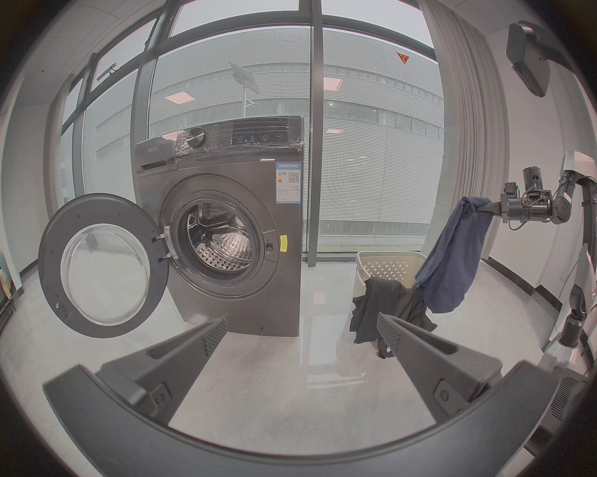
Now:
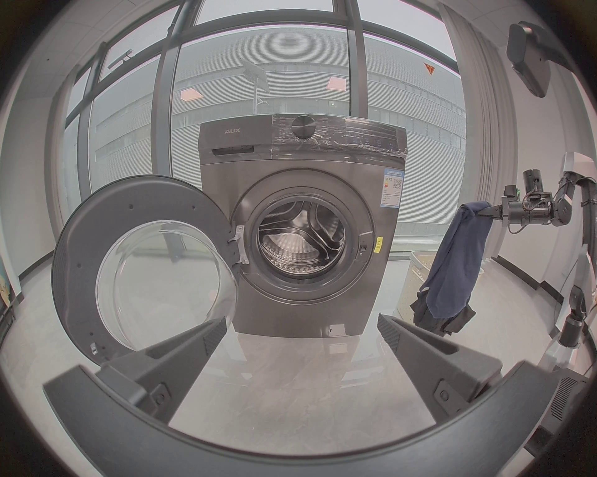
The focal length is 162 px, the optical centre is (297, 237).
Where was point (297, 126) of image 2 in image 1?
[190, 138]
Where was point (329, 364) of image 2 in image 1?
[257, 361]
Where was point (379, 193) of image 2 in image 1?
[273, 190]
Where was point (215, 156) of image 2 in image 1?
[144, 171]
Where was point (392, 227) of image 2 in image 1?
[296, 224]
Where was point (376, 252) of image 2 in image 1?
[283, 250]
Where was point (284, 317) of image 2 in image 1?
[216, 310]
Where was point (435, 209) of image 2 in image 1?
[412, 206]
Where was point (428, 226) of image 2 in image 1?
[405, 226]
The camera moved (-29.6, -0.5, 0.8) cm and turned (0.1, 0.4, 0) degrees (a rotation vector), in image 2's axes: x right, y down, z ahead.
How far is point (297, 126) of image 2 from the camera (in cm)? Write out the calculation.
In image 1: (190, 138)
Lens distortion: too large to triangulate
Depth by eye: about 34.8 cm
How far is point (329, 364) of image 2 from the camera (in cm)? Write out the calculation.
In image 1: (257, 361)
Lens distortion: too large to triangulate
Depth by eye: about 54.0 cm
